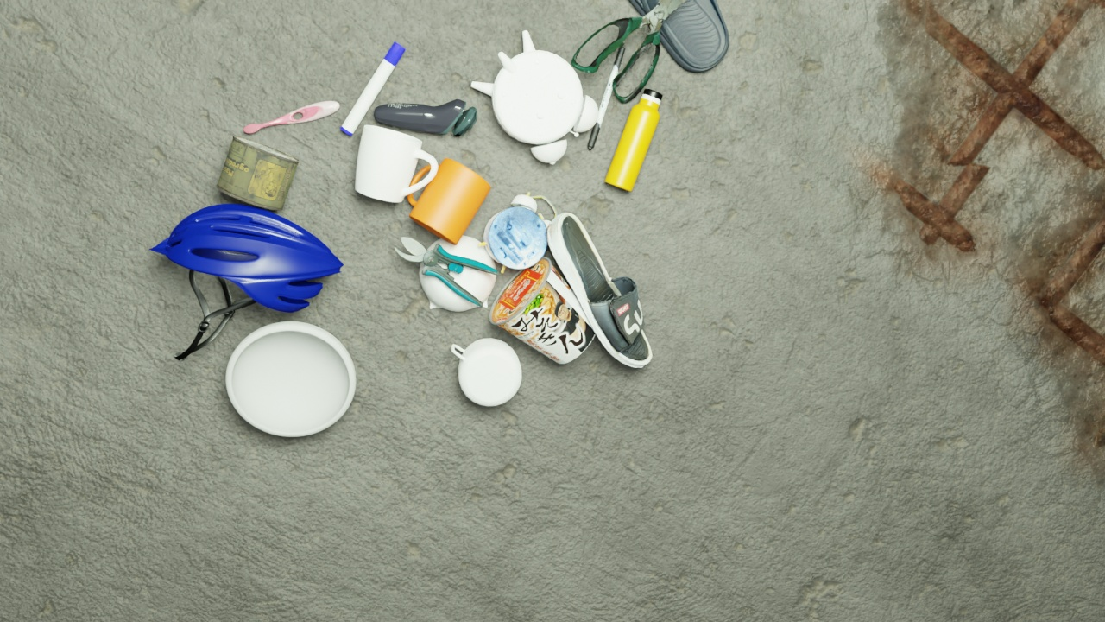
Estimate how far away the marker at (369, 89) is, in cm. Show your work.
Edge pixels: (401, 44), (344, 134)
True size parallel to the image plane ≈ 14.7 cm
Size in the image = √((401 − 344)² + (134 − 44)²) = 107 px
Focal length ≈ 790 px
Distance = focal length × true size ÷ size in the image = 790 × 14.7 ÷ 107 = 108.5 cm
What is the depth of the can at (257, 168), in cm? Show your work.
Edge pixels: (224, 162), (290, 186)
True size parallel to the image plane ≈ 9.6 cm
Size in the image = √((290 − 224)² + (186 − 162)²) = 70 px
Distance = focal length × true size ÷ size in the image = 790 × 9.6 ÷ 70 = 108.3 cm
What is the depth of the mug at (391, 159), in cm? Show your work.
Edge pixels: (356, 163), (438, 164)
True size parallel to the image plane ≈ 11.4 cm
Size in the image = √((438 − 356)² + (164 − 163)²) = 82 px
Distance = focal length × true size ÷ size in the image = 790 × 11.4 ÷ 82 = 109.8 cm
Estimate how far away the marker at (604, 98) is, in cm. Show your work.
Edge pixels: (622, 47), (589, 150)
True size parallel to the image plane ≈ 15.7 cm
Size in the image = √((622 − 589)² + (150 − 47)²) = 108 px
Distance = focal length × true size ÷ size in the image = 790 × 15.7 ÷ 108 = 114.8 cm
